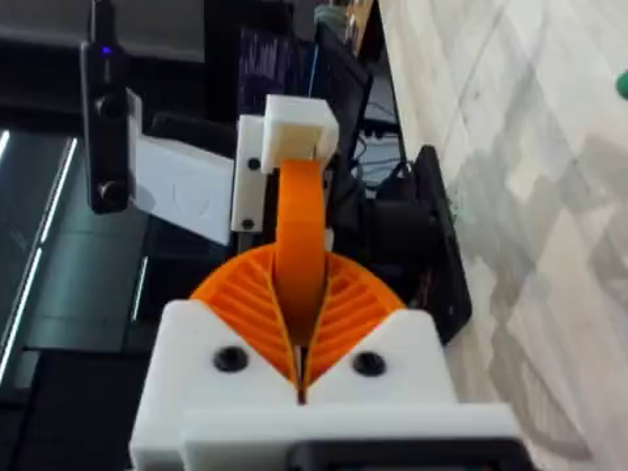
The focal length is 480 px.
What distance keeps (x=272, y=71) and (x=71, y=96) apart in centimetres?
259.5

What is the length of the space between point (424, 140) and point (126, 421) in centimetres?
151.3

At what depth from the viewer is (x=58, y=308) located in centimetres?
275.8

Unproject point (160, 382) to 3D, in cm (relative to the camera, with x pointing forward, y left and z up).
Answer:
(12.7, 4.1, -3.9)

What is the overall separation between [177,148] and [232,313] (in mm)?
201

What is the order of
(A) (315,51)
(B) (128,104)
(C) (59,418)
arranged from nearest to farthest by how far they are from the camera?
(B) (128,104)
(A) (315,51)
(C) (59,418)

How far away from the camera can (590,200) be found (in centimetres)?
27.1

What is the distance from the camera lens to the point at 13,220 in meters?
2.872

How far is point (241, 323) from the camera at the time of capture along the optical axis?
0.157 metres

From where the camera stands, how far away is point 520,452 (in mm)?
104

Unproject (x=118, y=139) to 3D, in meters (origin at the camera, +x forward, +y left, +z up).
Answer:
(0.332, 0.139, 0.068)

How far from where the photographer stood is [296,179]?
187 millimetres

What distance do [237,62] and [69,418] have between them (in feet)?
4.268

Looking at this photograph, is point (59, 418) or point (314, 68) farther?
point (59, 418)

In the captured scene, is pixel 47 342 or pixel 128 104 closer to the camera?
pixel 128 104

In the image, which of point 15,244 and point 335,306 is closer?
point 335,306

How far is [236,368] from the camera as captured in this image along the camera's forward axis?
5.28 inches

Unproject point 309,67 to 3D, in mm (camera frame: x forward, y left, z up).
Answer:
(1137, 12, 402)

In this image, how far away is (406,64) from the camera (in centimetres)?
62.9

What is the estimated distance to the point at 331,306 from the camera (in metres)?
0.166

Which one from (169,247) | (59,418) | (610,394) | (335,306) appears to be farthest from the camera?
(169,247)

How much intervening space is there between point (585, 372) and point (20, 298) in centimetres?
303.3

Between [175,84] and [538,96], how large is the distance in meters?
3.373
